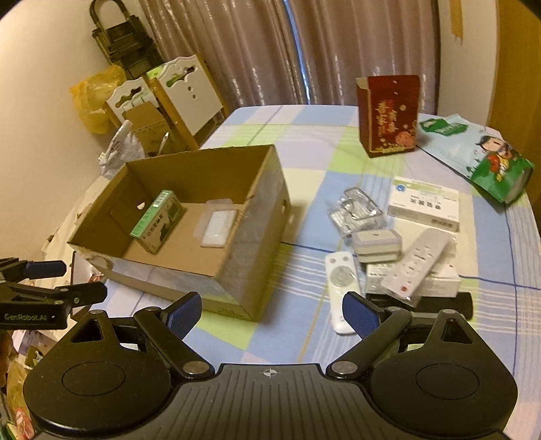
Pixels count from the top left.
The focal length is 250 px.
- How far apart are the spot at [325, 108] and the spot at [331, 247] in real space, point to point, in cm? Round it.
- 44 cm
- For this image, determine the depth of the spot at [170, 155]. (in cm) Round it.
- 40 cm
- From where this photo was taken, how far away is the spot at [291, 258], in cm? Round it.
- 37 cm
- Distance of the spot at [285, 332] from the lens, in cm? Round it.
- 30 cm
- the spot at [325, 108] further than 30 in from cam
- No
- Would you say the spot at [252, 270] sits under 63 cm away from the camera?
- Yes
